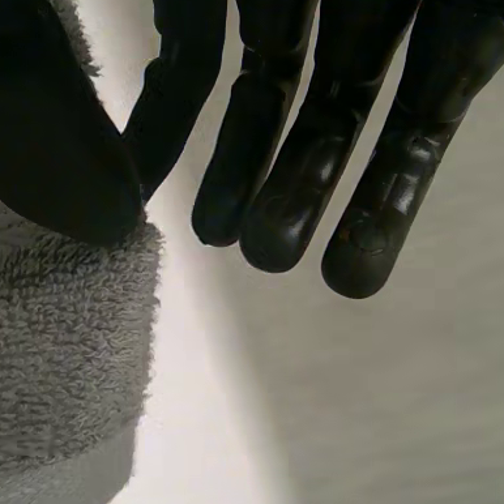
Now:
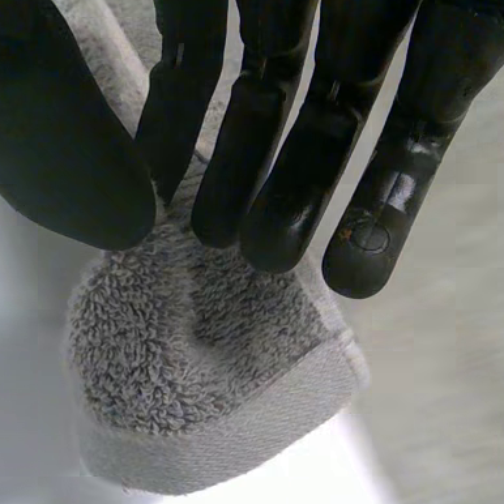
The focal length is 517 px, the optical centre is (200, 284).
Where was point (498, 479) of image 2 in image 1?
[327, 355]
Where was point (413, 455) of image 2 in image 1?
[263, 331]
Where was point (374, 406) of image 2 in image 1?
[236, 287]
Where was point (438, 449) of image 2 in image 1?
[283, 328]
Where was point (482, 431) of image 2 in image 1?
[321, 315]
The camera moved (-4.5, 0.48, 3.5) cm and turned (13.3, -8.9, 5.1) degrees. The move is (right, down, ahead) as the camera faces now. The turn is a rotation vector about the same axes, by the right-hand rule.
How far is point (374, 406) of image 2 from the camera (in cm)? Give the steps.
Same point in image 1: (236, 287)
Lens distortion: small
Without the rotation = (236, 287) rotated by (-13.3, 8.9, -5.1) degrees = (326, 404)
Disparity in x = 326 − 374 = -48 px
Pixels from centre = 326 − 200 = 126 px
Depth = (focal length × move right − pixels from centre × move ahead) / disparity = (517 × (-4.5) − 126 × 3.5) / (-48) = (-2326.5 − 441) / (-48) = -2767.5 / (-48) = 57.7 cm
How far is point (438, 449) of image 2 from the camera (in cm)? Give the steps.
Same point in image 1: (283, 328)
Lens distortion: small
Without the rotation = (283, 328) rotated by (-13.3, 8.9, -5.1) degrees = (384, 446)
Disparity in x = 384 − 438 = -54 px
Pixels from centre = 384 − 200 = 184 px
Depth = (focal length × move right − pixels from centre × move ahead) / disparity = (517 × (-4.5) − 184 × 3.5) / (-54) = (-2326.5 − 644) / (-54) = -2970.5 / (-54) = 55.0 cm
